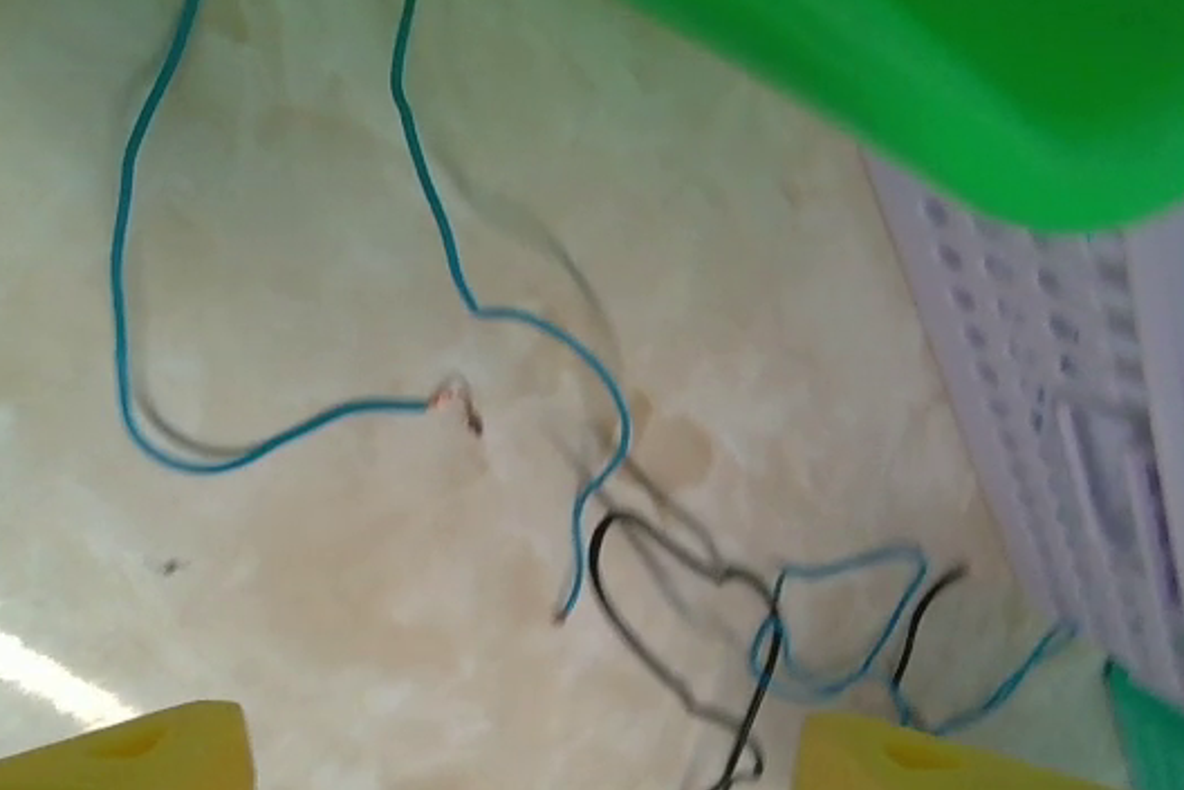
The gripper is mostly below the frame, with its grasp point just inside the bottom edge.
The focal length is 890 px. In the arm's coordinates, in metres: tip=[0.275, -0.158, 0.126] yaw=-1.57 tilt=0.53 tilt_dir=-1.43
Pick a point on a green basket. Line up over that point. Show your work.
Green basket: at (1037, 46)
Where the gripper would land: (255, 418)
Error right in the image ≈ 0.129 m
Error up in the image ≈ 0.072 m
Image right, in the arm's axes = (cos(yaw), sin(yaw)) = (cos(-1.57), sin(-1.57)) = (0.001, -1.000)
Image up, in the arm's axes = (-sin(yaw), cos(yaw)) = (1.000, 0.001)
Move = error right * image right + error up * image up = 0.129 * (0.001, -1.000) + 0.072 * (1.000, 0.001) = (0.072, -0.129) m
New position = tip + move = (0.275, -0.158) + (0.072, -0.129) = (0.347, -0.287) m
Length of the move = sqrt(0.072^2 + (-0.129)^2) = 0.148 m
Lined up already (within 0.02 m)? 0.148 >= 0.02, so no
